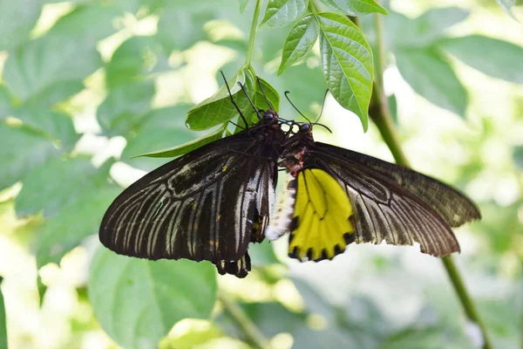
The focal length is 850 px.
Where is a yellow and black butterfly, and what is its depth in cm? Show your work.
Location: (361, 203)
Edges: (286, 189), (479, 217)
Span in the image = sqrt((479 - 286)**2 + (217 - 189)**2) = 195 px
Actual span ~ 8.6 cm
Depth = focal length * actual span / span in the image = 850 * 8.6 / 195 = 37.5 cm
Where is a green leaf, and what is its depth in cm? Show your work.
Location: (346, 64)
Edges: (332, 13), (365, 130)
Span in the image = sqrt((365 - 332)**2 + (130 - 13)**2) = 122 px
Actual span ~ 4.3 cm
Depth = focal length * actual span / span in the image = 850 * 4.3 / 122 = 30.0 cm
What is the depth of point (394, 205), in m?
0.366
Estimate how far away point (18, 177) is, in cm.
42.6
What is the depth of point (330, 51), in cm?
30.2
